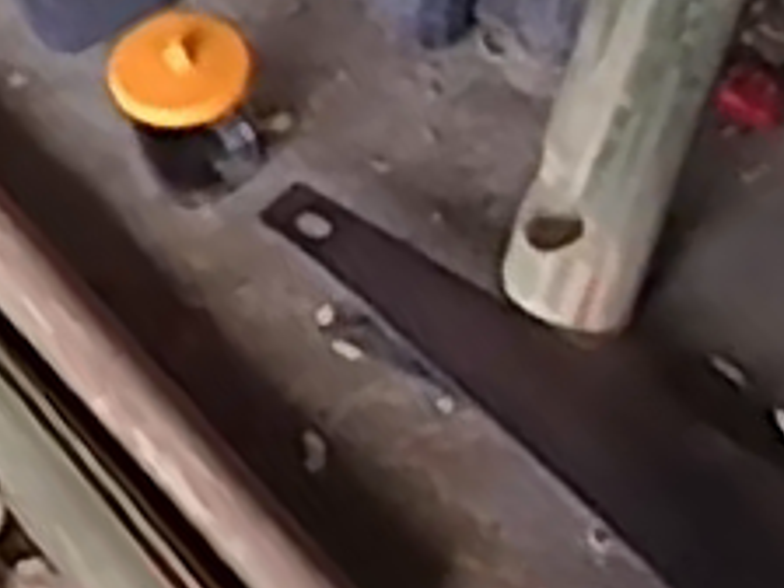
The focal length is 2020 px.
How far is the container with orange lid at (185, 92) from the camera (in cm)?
115.6
